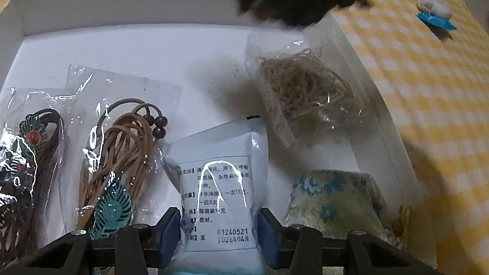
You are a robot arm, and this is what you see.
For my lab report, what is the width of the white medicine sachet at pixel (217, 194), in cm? I'd say 3 centimeters.
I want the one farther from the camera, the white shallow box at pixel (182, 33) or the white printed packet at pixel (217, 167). Looks like the white shallow box.
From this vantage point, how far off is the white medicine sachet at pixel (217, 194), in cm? It's roughly 14 centimeters from the lens.
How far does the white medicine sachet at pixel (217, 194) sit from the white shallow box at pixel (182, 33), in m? Somewhere around 0.17 meters.
